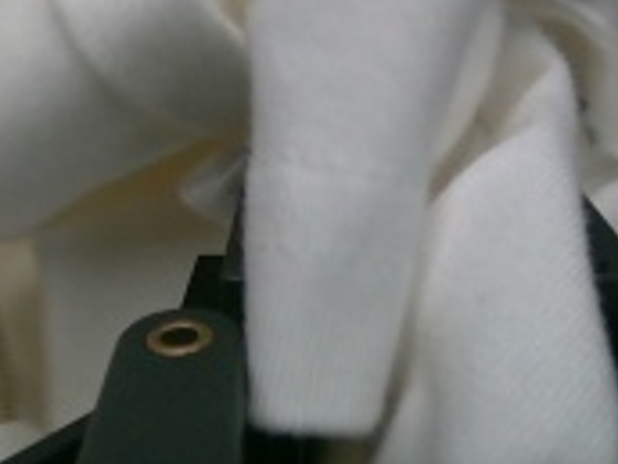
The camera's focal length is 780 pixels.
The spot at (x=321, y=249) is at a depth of 2.9 in.
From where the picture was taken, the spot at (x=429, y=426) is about 2.8 in away.
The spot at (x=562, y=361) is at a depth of 2.7 in.
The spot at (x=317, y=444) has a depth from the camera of 3.0 in.
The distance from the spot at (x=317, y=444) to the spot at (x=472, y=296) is 0.8 in.
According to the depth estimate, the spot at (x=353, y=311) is 2.9 in from the camera.
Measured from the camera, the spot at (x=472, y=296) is 2.9 in away.
